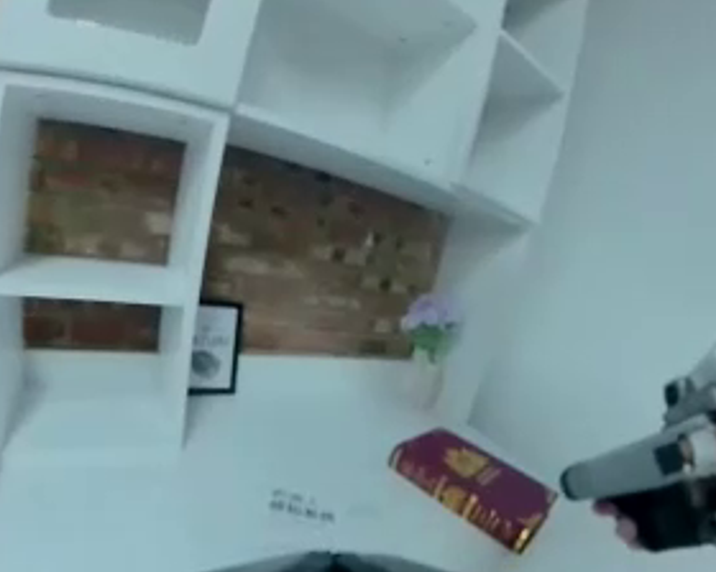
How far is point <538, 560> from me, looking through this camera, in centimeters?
47.4
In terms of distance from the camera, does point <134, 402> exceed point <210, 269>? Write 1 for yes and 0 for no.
0
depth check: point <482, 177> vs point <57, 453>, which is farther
point <482, 177>
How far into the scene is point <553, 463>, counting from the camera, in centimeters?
89.1
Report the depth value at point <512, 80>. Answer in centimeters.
84.4
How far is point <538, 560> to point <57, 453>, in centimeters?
74.8
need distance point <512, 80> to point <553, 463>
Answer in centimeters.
94.3
